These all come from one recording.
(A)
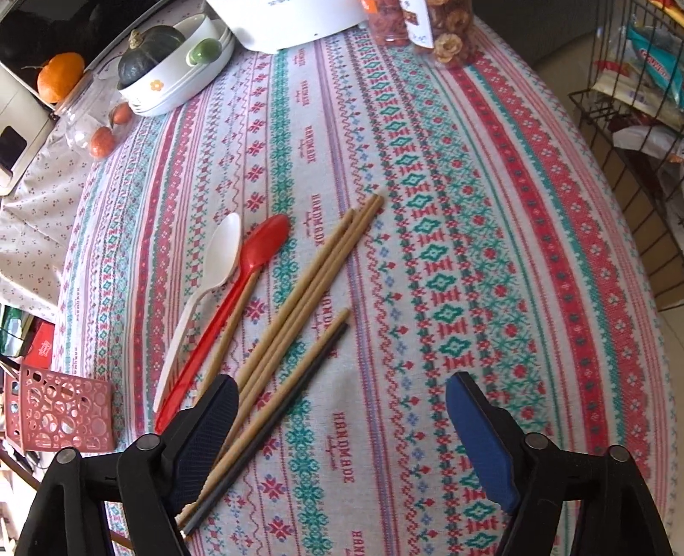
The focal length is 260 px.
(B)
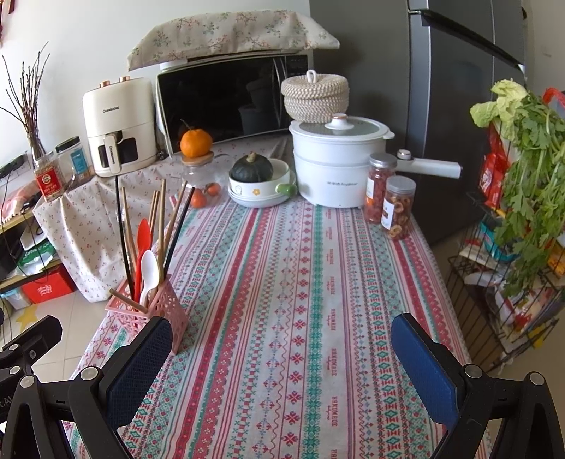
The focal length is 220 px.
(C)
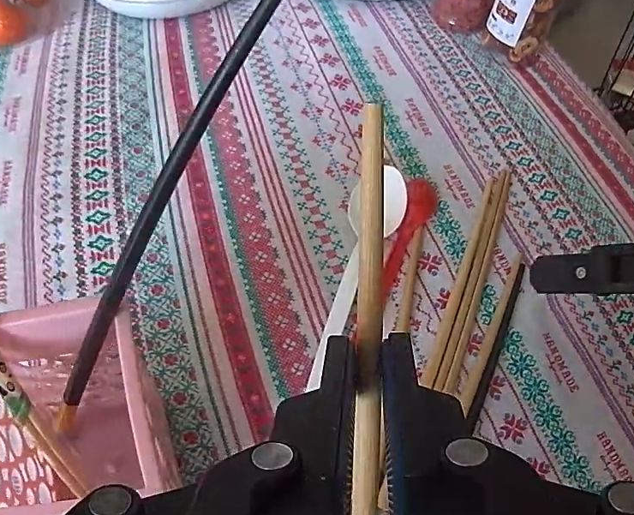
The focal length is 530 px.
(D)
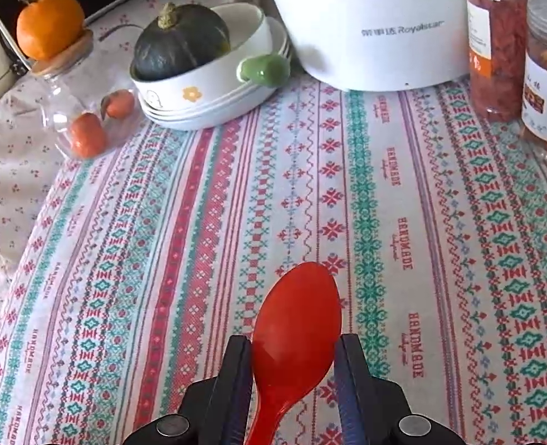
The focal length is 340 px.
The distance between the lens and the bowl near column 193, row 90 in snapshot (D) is 14.4 inches.
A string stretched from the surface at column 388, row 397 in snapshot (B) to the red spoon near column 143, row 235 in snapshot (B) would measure 14.4 inches.
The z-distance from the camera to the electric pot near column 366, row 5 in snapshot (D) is 11.2 inches.
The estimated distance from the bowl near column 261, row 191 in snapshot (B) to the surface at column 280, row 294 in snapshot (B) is 10.6 inches.
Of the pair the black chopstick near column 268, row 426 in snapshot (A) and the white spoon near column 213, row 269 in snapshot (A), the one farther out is the white spoon.
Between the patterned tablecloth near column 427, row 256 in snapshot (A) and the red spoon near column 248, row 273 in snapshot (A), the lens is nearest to the patterned tablecloth.
